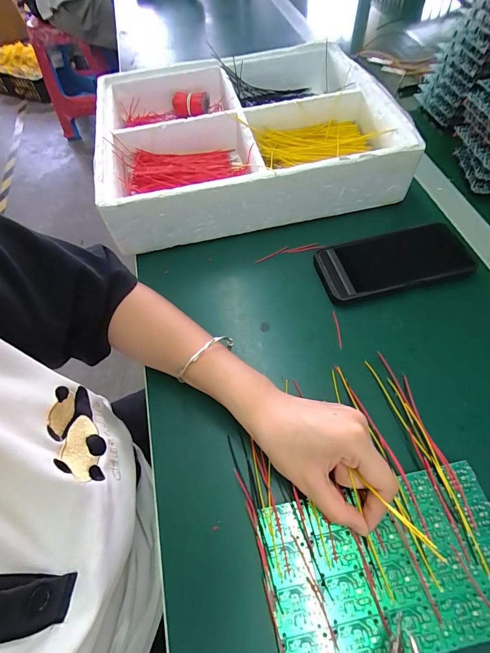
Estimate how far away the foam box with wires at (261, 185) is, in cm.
48.9
